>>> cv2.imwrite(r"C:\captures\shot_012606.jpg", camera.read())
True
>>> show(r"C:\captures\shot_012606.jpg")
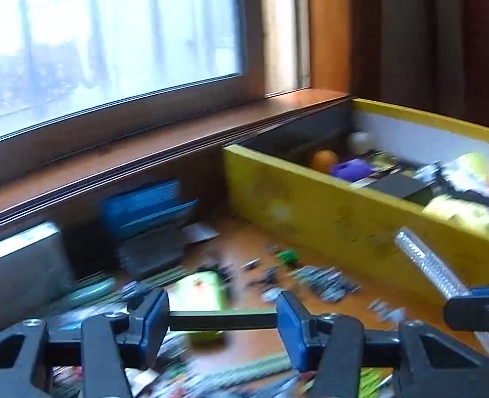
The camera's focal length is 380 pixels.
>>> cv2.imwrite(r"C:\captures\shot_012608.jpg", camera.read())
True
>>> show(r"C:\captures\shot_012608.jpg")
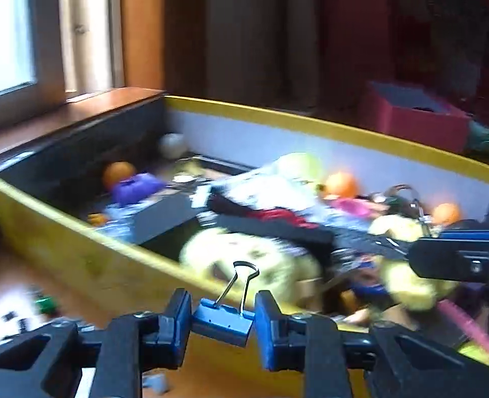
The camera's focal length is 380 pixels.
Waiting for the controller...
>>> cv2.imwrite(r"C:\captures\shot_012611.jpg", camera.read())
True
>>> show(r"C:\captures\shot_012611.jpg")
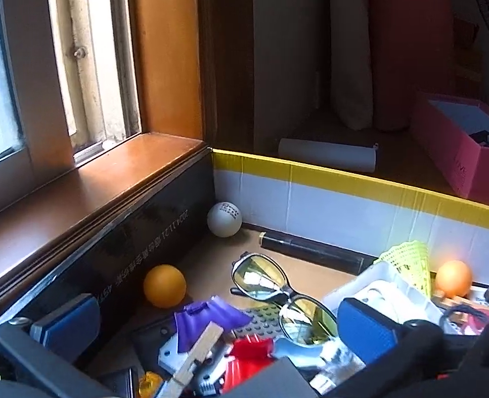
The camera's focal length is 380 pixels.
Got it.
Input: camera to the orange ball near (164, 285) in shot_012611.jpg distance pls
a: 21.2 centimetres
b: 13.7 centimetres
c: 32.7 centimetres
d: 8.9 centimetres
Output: c
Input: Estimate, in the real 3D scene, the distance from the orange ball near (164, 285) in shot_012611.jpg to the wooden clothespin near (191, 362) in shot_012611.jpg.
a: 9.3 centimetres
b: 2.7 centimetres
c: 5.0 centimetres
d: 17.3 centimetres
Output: a
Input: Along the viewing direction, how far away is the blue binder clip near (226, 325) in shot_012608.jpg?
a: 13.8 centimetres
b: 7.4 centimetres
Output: a
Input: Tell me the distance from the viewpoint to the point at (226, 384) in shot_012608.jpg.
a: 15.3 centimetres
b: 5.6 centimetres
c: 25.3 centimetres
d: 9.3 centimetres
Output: c
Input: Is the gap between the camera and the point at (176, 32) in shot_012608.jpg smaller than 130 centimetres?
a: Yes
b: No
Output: a
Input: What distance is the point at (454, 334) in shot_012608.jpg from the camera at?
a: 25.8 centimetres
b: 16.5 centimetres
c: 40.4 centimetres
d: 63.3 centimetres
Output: a
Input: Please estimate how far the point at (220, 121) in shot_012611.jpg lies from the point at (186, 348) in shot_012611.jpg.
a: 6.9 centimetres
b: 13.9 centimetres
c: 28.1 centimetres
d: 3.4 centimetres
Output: c
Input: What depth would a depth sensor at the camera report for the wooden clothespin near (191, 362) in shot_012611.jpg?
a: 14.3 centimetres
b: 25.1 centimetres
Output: b
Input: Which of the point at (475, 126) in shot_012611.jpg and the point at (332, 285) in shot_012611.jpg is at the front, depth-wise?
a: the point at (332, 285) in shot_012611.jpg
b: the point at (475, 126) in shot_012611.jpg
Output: a
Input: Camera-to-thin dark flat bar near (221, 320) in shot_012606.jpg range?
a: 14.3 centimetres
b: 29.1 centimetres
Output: a
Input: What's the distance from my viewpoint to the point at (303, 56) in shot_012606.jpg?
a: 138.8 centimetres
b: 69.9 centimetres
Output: b
